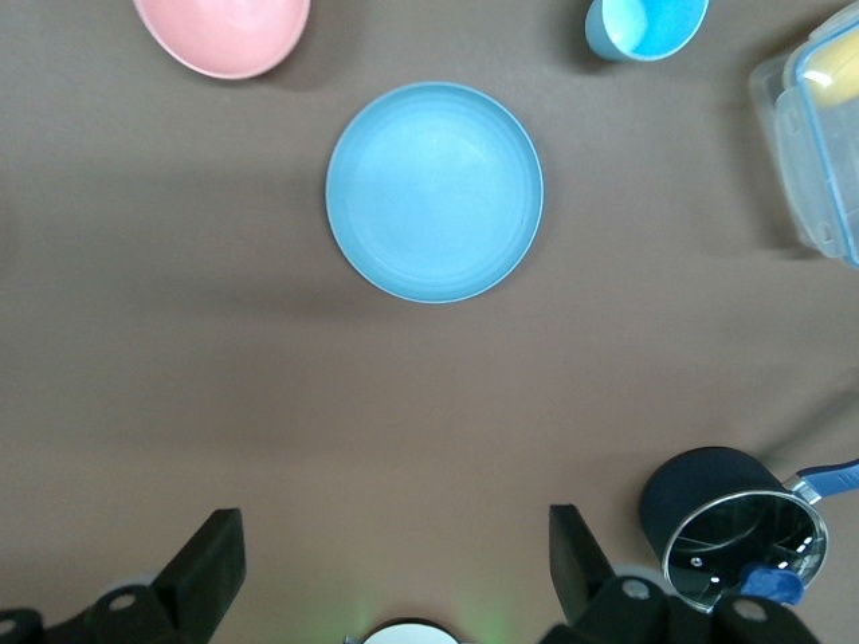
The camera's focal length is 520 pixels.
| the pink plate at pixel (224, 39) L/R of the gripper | left |
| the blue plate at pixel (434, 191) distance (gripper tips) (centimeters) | 37.5 |
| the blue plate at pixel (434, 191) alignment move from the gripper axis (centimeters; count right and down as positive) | [1.5, -14.6] |
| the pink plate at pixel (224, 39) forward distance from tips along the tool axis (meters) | 0.313 |
